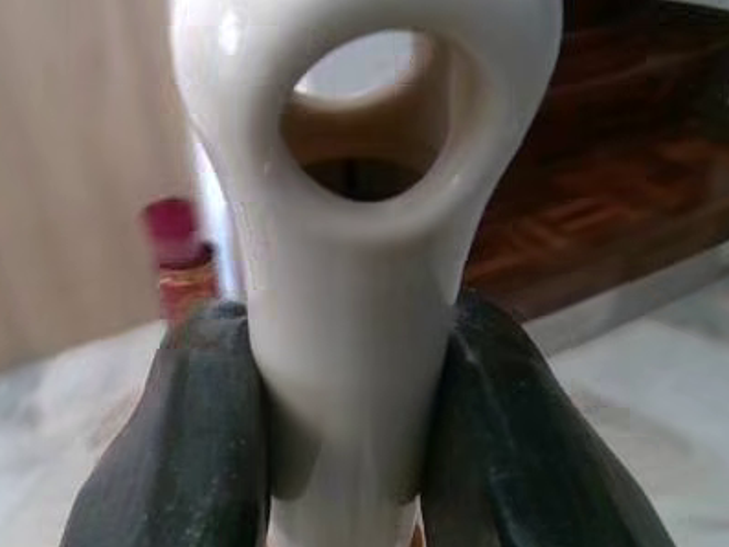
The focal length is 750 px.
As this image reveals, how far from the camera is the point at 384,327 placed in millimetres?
69

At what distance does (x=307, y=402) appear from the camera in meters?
0.076

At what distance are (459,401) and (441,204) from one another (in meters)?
0.020

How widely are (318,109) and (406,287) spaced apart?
0.019 m

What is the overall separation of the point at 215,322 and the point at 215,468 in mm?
23

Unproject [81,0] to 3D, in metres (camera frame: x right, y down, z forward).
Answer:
(-0.381, -0.369, 0.979)

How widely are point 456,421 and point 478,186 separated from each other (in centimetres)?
2.3

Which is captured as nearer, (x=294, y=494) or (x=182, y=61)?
(x=182, y=61)

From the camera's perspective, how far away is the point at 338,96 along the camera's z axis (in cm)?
7.7

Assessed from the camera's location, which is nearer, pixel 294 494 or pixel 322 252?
pixel 322 252

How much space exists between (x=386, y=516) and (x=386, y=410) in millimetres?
22

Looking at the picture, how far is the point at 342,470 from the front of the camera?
0.082 m

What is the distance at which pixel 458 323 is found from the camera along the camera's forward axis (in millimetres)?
83

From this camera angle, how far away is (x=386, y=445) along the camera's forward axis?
0.081m

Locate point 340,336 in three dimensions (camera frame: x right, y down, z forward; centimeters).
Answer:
(-0.2, 0.6, 6.9)

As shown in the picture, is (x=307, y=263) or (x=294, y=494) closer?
(x=307, y=263)

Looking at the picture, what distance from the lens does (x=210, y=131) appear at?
62 millimetres

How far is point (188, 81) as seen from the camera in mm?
62

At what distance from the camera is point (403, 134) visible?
0.245 ft

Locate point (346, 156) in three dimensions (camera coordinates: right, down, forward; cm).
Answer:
(-0.2, -1.2, 7.5)

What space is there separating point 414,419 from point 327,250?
1.00 inches
